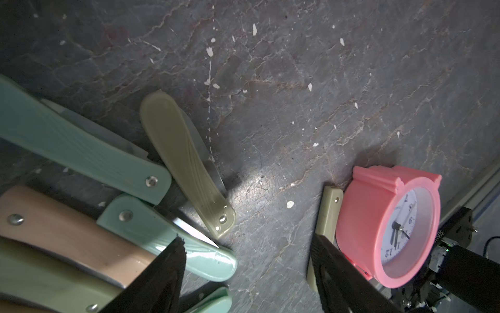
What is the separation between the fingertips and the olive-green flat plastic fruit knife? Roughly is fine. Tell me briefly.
My estimate: 6 cm.
